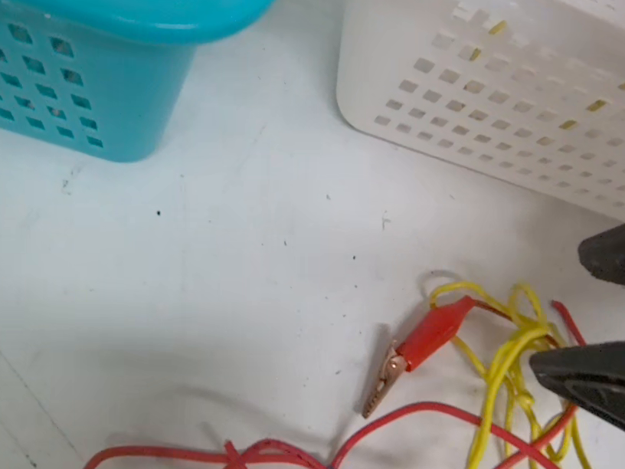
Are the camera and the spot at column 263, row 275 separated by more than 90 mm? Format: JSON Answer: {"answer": true}
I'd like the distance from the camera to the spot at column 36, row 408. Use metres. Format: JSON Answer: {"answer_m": 0.161}
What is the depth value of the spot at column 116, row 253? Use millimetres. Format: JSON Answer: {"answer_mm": 193}
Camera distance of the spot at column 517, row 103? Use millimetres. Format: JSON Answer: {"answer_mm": 200}
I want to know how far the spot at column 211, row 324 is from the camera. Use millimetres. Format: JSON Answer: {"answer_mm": 192}
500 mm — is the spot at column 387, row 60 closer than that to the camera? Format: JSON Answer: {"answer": true}
